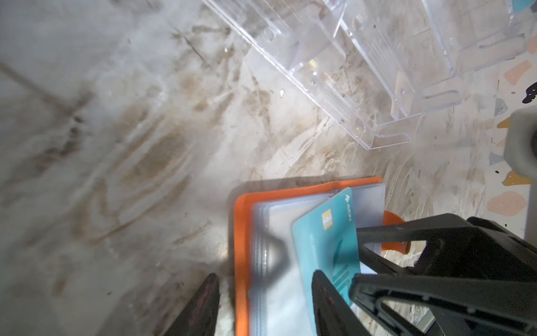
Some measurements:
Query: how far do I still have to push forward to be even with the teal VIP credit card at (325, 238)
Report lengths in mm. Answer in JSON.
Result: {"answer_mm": 27}
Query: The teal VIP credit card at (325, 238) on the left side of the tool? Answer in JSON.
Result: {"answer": false}
